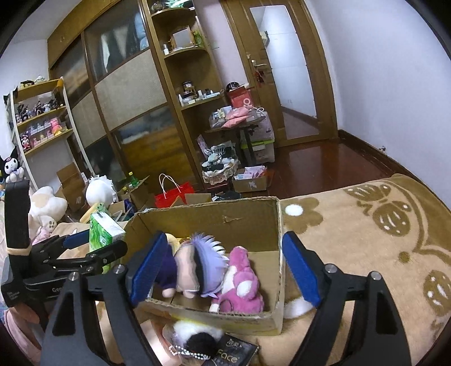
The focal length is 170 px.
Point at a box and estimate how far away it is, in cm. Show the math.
Pixel: (259, 183)
Endpoints: (232, 181), (267, 179)
Size in pixels = sqrt((267 - 232)**2 + (181 - 179)**2) = 35 px
Actual size ~ 24.1 cm
Distance from the camera = focal length * actual size / size in pixels = 170 * 24.1 / 35 = 117.1 cm
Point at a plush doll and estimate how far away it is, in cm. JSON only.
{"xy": [238, 295], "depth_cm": 15.4}
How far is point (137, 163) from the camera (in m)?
1.456
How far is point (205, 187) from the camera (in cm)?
130.3
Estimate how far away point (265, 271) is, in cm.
23.3
